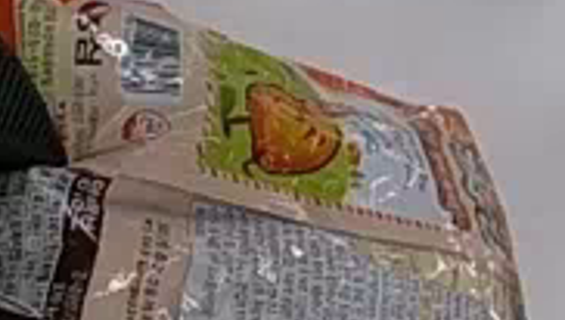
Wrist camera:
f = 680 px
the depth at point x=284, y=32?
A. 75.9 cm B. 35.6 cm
B.

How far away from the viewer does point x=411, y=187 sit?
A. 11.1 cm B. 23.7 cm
B.

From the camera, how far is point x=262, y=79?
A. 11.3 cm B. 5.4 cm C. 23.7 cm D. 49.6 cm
C.

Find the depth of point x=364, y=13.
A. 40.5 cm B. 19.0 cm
A.

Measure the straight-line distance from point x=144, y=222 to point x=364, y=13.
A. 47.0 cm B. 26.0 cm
B.

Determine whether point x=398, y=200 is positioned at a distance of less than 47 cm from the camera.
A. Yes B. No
A.

